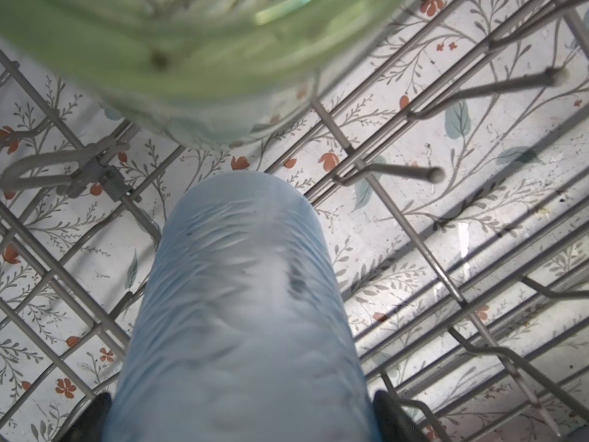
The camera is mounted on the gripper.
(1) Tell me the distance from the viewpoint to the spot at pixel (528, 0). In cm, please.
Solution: 20.6 cm or so.
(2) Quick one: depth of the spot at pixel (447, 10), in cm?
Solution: I'd say 20.2 cm.
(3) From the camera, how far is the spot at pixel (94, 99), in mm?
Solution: Looks like 194 mm.
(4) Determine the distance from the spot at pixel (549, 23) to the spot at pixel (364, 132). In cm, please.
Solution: ~11.0 cm
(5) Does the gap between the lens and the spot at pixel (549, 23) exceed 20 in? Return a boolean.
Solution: false
